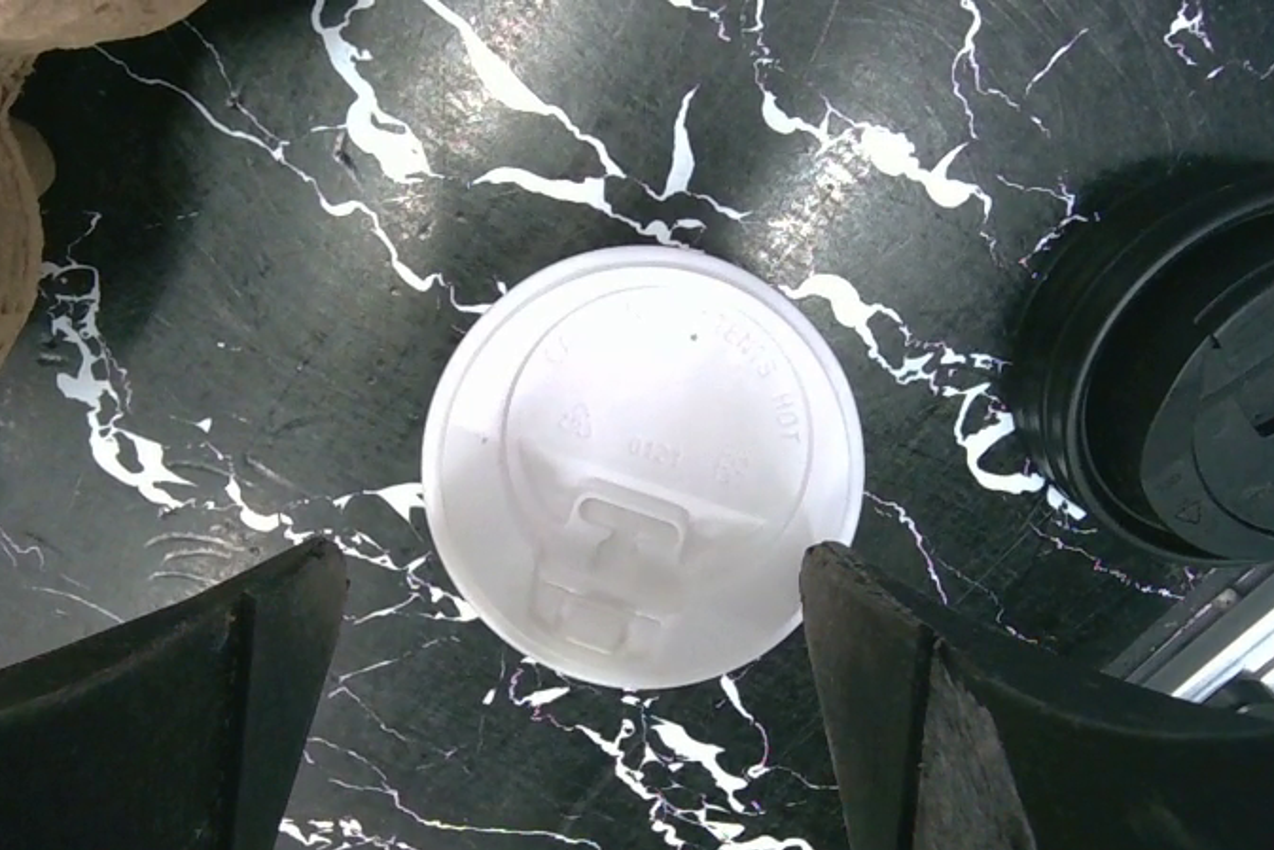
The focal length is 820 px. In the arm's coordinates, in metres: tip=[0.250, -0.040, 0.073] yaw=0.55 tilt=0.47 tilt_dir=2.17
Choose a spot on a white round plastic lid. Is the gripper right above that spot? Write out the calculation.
White round plastic lid: pixel (646, 464)
Going straight down, the gripper lands at: (570, 534)
Error right in the picture ≈ 0.014 m
Error up in the picture ≈ 0.014 m
Picture right, in the arm's axes = (cos(yaw), sin(yaw)) = (cos(0.55), sin(0.55)) = (0.853, 0.523)
Picture up, in the arm's axes = (-sin(yaw), cos(yaw)) = (-0.523, 0.853)
Move = error right * picture right + error up * picture up = 0.014 * (0.853, 0.523) + 0.014 * (-0.523, 0.853) = (0.005, 0.019) m
Goal = tip + move = (0.250, -0.040) + (0.005, 0.019) = (0.255, -0.021) m
Length of the move = sqrt(0.005^2 + 0.019^2) = 0.01965 m
Lined up (within 0.02 m)? 0.01965 < 0.02, so yes
